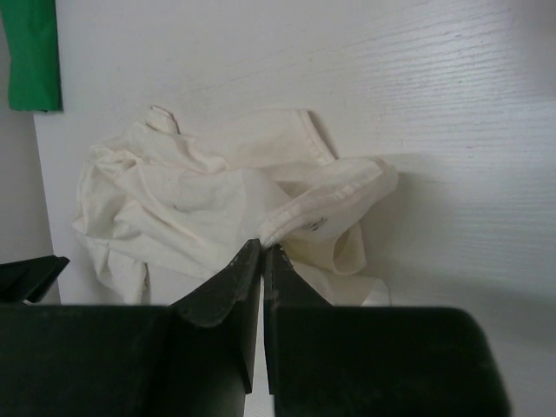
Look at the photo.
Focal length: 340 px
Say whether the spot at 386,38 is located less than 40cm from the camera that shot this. yes
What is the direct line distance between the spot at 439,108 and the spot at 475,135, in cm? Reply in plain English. As the crow flies, the spot at 439,108 to the spot at 475,135 is 2.8cm.
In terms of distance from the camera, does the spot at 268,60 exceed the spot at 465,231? yes
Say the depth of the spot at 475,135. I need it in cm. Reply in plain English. The scene depth at the spot at 475,135 is 19.7cm.
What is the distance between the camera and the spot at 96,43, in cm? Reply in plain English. Relative to the camera, the spot at 96,43 sits at a depth of 47.7cm.
